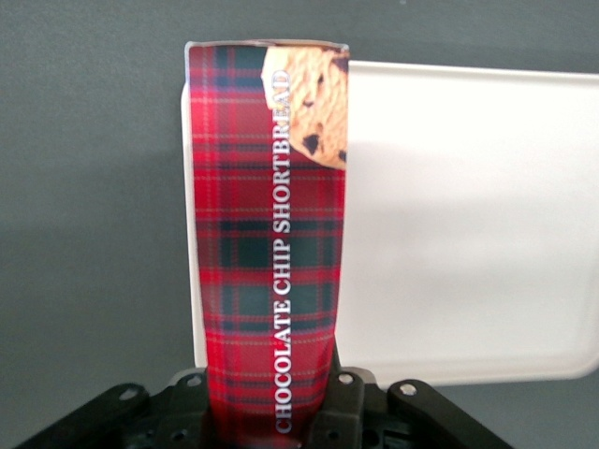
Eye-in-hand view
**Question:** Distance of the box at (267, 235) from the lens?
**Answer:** 9.0 centimetres

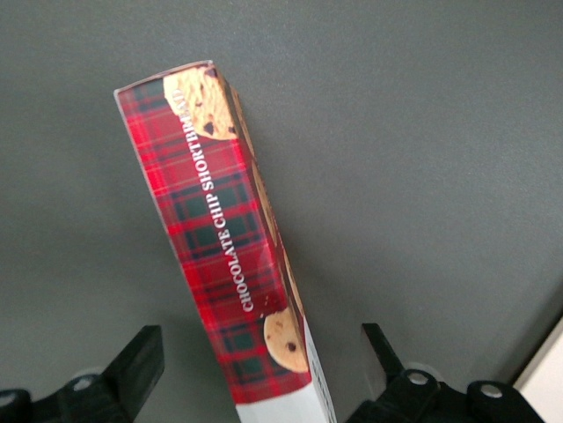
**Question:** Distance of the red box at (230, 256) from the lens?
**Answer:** 13.9 centimetres

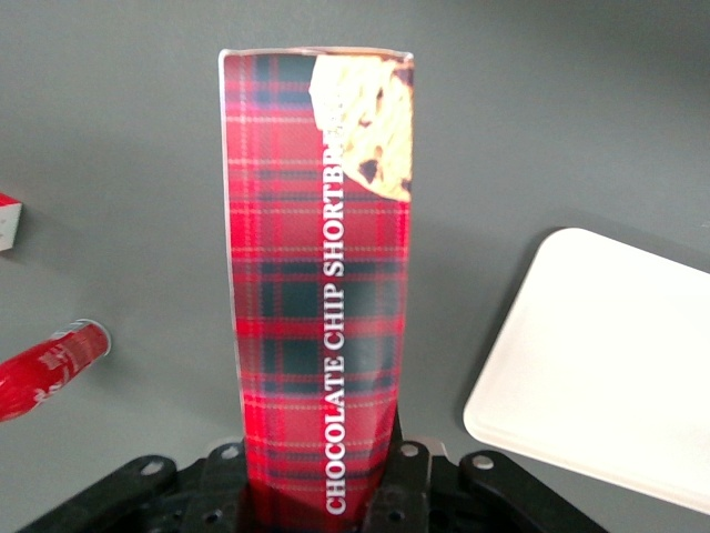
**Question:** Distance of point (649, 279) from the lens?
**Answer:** 44.9 centimetres

